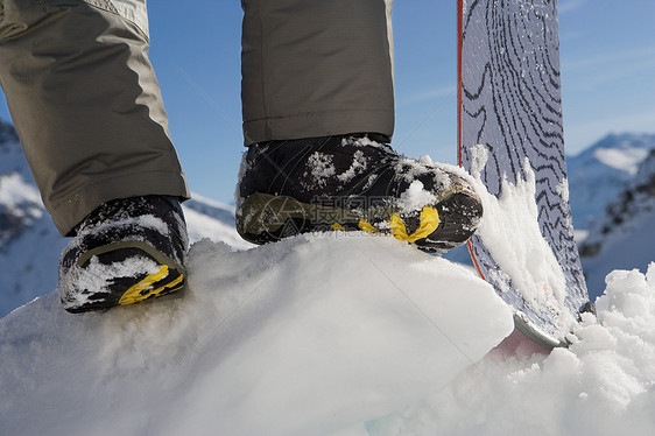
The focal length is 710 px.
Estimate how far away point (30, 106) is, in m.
0.870
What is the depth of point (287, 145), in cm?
90.3
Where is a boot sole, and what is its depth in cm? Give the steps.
Position in the image: (321, 219)
Edges: (237, 219), (479, 222)
Apparent size = √((479 - 237)² + (222 - 219)²) = 242 px
Actual size ≈ 28.5 cm
Distance from the camera = focal length · actual size / apparent size = 710 · 28.5 / 242 = 83.6 cm
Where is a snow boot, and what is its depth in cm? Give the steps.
Position in the image: (353, 192)
Edges: (239, 181), (481, 206)
Apparent size = √((481 - 239)² + (206 - 181)²) = 243 px
Actual size ≈ 29.5 cm
Distance from the camera = focal length · actual size / apparent size = 710 · 29.5 / 243 = 86.2 cm
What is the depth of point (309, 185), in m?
0.874
